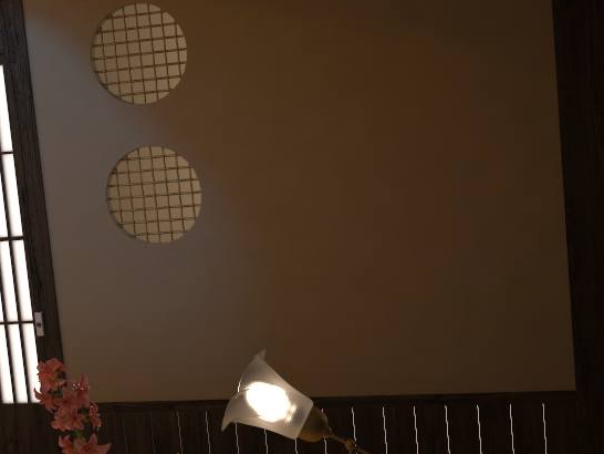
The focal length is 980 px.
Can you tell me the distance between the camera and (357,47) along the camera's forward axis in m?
3.91

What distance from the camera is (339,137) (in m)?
3.97

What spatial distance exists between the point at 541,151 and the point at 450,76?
0.45m

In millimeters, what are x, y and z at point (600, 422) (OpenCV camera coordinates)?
(1165, 765, 3978)

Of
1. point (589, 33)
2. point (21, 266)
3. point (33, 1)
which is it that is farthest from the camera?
point (21, 266)

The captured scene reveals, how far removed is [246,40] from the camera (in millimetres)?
3969

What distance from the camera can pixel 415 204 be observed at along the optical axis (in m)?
3.97

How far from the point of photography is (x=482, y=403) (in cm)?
403

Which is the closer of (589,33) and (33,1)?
(589,33)

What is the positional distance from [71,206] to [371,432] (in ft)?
5.21

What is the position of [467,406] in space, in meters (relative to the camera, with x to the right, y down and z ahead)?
(0.66, 0.72, 4.05)

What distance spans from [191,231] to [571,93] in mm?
1606

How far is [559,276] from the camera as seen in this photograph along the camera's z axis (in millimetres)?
3926

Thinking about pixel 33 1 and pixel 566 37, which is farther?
pixel 33 1

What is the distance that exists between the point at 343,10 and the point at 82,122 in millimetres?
1195

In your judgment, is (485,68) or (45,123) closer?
(485,68)

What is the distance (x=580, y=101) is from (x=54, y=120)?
7.01 ft

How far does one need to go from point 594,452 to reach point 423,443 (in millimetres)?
663

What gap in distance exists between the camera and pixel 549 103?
3837 millimetres

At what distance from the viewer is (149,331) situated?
4.21m

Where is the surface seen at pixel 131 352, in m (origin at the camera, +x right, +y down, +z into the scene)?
(-0.74, 0.55, 4.24)

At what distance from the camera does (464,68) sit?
386cm

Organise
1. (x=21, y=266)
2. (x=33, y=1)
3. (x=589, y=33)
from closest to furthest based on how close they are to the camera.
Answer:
1. (x=589, y=33)
2. (x=33, y=1)
3. (x=21, y=266)
